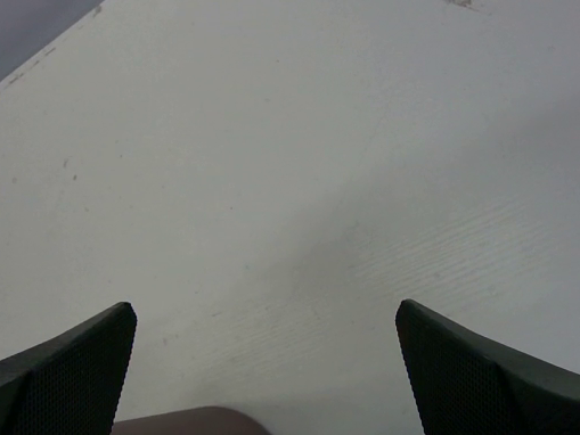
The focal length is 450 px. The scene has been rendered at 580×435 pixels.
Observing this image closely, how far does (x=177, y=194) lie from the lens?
452mm

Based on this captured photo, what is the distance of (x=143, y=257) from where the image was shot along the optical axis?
1.482ft

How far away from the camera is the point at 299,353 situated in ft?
1.208

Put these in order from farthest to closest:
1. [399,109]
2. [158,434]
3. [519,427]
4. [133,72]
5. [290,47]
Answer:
[133,72], [290,47], [399,109], [158,434], [519,427]

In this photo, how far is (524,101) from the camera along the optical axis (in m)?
0.347

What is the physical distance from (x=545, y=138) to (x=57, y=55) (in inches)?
22.10

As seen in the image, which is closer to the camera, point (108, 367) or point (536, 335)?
point (108, 367)

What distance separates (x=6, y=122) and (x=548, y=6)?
2.038ft

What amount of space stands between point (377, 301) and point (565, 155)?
6.69 inches

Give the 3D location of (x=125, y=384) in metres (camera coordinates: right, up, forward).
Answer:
(-0.163, -0.165, 0.427)

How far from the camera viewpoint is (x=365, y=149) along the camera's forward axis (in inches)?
15.20

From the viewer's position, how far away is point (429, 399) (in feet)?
0.386

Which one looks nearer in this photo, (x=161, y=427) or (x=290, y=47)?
(x=161, y=427)

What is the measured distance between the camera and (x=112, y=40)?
21.16 inches

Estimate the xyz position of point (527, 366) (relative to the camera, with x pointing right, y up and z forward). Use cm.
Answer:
(4.7, -2.9, 8.8)

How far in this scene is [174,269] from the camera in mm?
434

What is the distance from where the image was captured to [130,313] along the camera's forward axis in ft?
0.460

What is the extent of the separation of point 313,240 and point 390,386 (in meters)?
0.132

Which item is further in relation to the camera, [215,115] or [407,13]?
[215,115]

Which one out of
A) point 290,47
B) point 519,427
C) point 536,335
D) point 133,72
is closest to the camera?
point 519,427

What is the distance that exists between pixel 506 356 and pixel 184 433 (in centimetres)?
24.6

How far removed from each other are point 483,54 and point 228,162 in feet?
0.774

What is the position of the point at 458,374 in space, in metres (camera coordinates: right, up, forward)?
(0.038, -0.035, 0.099)
